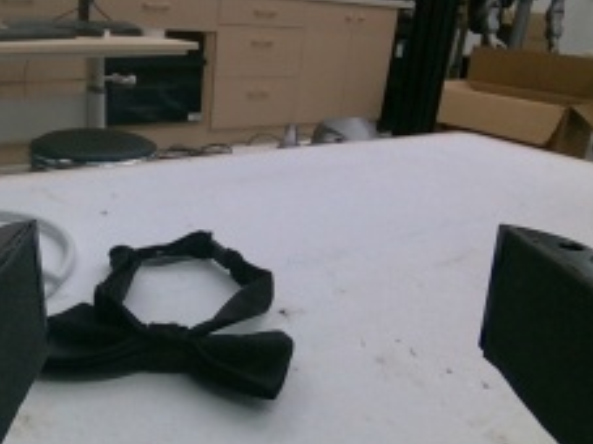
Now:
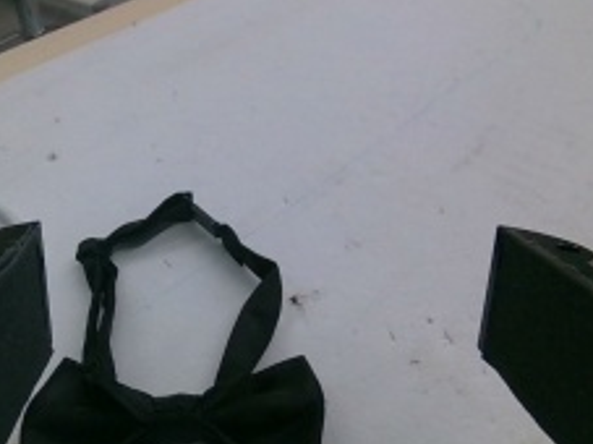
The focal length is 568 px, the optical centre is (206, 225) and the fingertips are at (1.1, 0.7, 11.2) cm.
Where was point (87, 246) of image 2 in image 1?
[118, 248]
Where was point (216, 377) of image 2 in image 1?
[206, 325]
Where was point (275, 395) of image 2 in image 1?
[253, 337]
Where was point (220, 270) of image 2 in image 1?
[222, 287]
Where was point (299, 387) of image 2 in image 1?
[273, 338]
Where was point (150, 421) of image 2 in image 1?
[146, 333]
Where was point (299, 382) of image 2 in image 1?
[275, 335]
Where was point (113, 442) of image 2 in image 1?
[111, 343]
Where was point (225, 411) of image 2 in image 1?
[210, 341]
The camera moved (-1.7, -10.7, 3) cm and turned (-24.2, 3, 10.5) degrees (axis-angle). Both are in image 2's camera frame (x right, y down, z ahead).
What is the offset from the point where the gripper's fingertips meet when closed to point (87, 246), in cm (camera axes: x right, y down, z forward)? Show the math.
Match in image 1: (118, 248)
Lens distortion: small
Without the rotation = (118, 248) rotated by (24.2, -3, -10.5) degrees = (62, 18)
Shift in y = 18 − 246 = -228 px
Pixels from centre = 18 − 225 = -207 px
Depth = (focal length × move down − pixels from centre × move ahead) ÷ shift = (568 × (-10.7) − (-207) × 3) ÷ (-228) = (-6077.6 − (-621)) ÷ (-228) = -5456.6 ÷ (-228) = 23.9 cm
Right of the camera = (x − centre x) × depth ÷ focal length = (87 − 206) × 23.9 ÷ 568 = -5.0 cm
Down from the camera = (y − centre y) × depth ÷ focal length = (246 − 225) × 23.9 ÷ 568 = 0.9 cm
Offset = (right, down, depth) − fingertips = (-5.0, 0.9, 23.9) − (1.1, 0.7, 11.2) = (-6.1, 0.2, 12.7) cm
Between the fingers? no
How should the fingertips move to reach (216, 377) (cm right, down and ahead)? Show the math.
Match in image 1: (206, 325)
Lens distortion: small
Without the rotation = (206, 325) rotated by (24.2, -3, -10.5) degrees = (172, 84)
Shift in y = 84 − 377 = -293 px
Pixels from centre = 84 − 225 = -141 px
Depth = (focal length × move down − pixels from centre × move ahead) ÷ shift = (568 × (-10.7) − (-141) × 3) ÷ (-293) = (-6077.6 − (-423)) ÷ (-293) = -5654.6 ÷ (-293) = 19.3 cm
Right of the camera = (x − centre x) × depth ÷ focal length = (216 − 206) × 19.3 ÷ 568 = 0.3 cm
Down from the camera = (y − centre y) × depth ÷ focal length = (377 − 225) × 19.3 ÷ 568 = 5.2 cm
Offset = (right, down, depth) − fingertips = (0.3, 5.2, 19.3) − (1.1, 0.7, 11.2) = (-0.8, 4.5, 8.1) cm
Between the fingers? no
